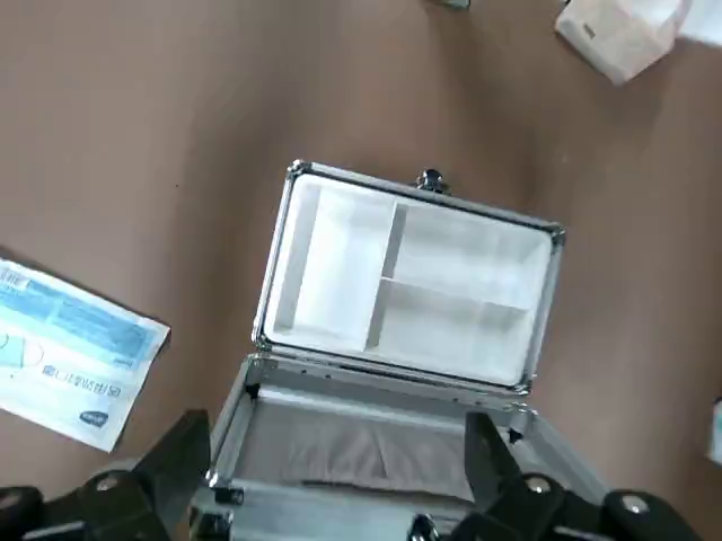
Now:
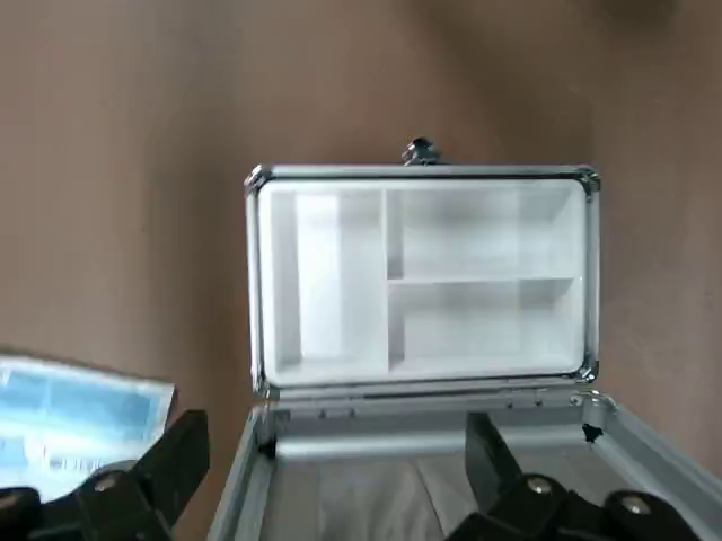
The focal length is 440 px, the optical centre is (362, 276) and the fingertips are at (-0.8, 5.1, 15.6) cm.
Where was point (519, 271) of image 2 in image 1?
[487, 295]
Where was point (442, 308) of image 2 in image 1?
[419, 310]
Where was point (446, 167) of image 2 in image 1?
[449, 197]
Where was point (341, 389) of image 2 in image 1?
[322, 355]
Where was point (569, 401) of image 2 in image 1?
[502, 407]
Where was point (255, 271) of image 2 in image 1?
[277, 242]
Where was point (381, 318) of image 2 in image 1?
[368, 307]
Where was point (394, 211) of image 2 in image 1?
[398, 222]
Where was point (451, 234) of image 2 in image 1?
[440, 252]
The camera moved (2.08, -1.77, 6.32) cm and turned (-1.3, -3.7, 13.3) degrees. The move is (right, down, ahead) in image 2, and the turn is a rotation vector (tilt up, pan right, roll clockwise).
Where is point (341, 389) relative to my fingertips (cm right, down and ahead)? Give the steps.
Match in image 1: (322, 355)
Lens distortion: small
Corrected for the turn = (322, 355) rotated by (1.3, 3.7, -13.3) degrees = (368, 348)
Parallax in y = 348 − 389 = -41 px
Pixels from centre = 348 − 276 = 72 px
Depth = (focal length × move down − pixels from centre × move ahead) / parallax = (440 × (-1.77) − 72 × 6.32) / (-41) = (-778.8 − 455.04) / (-41) = -1233.84 / (-41) = 30.1 cm
Right of the camera = (x − centre x) × depth / focal length = (341 − 362) × 30.1 / 440 = -1.4 cm
Down from the camera = (y − centre y) × depth / focal length = (389 − 276) × 30.1 / 440 = 7.7 cm
Offset = (right, down, depth) − fingertips = (-1.4, 7.7, 30.1) − (-0.8, 5.1, 15.6) = (-0.6, 2.6, 14.5) cm
Between the fingers? no
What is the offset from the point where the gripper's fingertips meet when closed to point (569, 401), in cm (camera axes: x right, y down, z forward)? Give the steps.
Match in image 1: (502, 407)
Lens distortion: small
Corrected for the turn = (502, 407) rotated by (1.3, 3.7, -13.3) degrees = (559, 360)
Parallax in y = 360 − 401 = -41 px
Pixels from centre = 360 − 276 = 84 px
Depth = (focal length × move down − pixels from centre × move ahead) / parallax = (440 × (-1.77) − 84 × 6.32) / (-41) = (-778.8 − 530.88) / (-41) = -1309.68 / (-41) = 31.9 cm
Right of the camera ≈ 15.2 cm
Down from the camera ≈ 9.2 cm
Offset = (right, down, depth) − fingertips = (15.2, 9.2, 31.9) − (-0.8, 5.1, 15.6) = (16.0, 4.1, 16.3) cm
Between the fingers? no
